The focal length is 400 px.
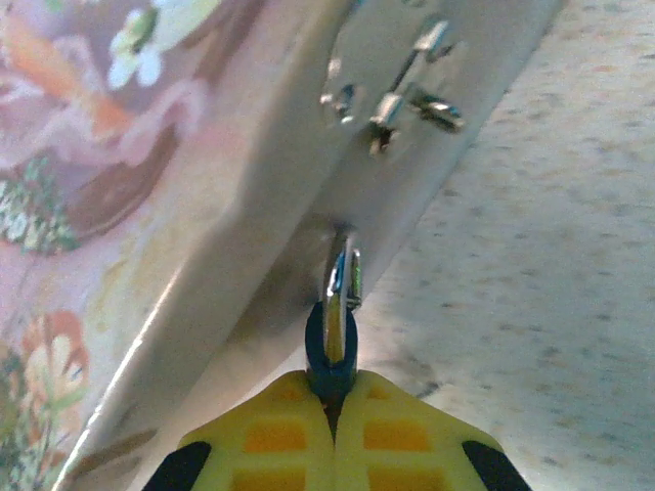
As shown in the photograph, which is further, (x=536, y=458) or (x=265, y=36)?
(x=536, y=458)

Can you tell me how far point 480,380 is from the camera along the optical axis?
11.4 centimetres

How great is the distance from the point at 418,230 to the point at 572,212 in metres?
0.041

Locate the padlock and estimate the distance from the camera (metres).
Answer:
(335, 348), 0.077 metres

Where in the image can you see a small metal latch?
[401,95]

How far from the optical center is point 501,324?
0.112 metres

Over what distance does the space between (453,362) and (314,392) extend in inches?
2.09

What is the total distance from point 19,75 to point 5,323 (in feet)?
0.148

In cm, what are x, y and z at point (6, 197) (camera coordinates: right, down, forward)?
(-5.9, -0.9, 7.2)

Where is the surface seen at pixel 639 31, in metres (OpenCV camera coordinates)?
(0.077, -0.055, 0.099)

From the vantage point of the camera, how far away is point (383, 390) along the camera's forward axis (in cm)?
8.2

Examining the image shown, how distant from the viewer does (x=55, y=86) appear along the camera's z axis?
0.223 ft

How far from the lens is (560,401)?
10.5cm

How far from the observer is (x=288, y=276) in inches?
3.03

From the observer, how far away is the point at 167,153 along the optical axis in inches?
2.07

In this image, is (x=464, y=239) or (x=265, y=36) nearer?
(x=265, y=36)

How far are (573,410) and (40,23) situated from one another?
0.476 feet

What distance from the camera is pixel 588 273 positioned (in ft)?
0.336

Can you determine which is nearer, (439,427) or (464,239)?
(439,427)
